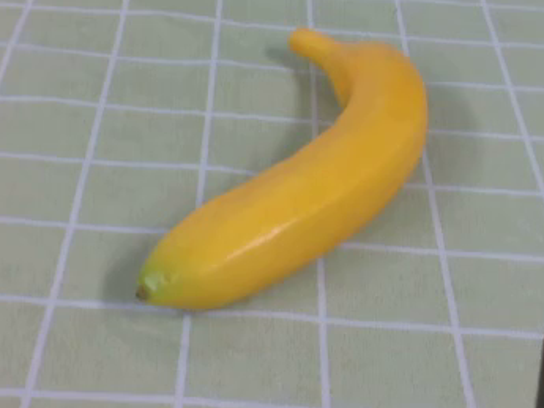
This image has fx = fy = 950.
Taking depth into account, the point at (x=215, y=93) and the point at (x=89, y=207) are 93 mm apart.
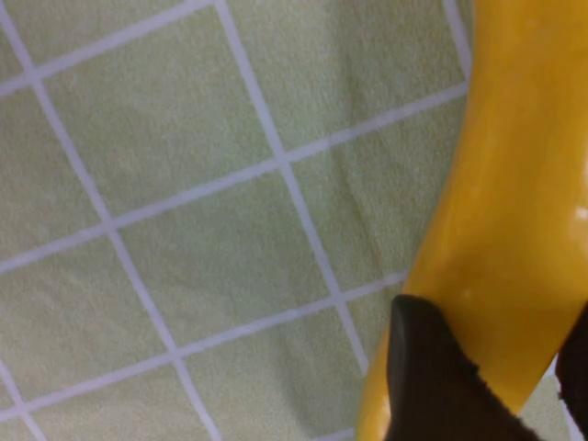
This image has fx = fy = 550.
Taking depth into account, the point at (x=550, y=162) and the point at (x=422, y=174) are 26 mm apart.
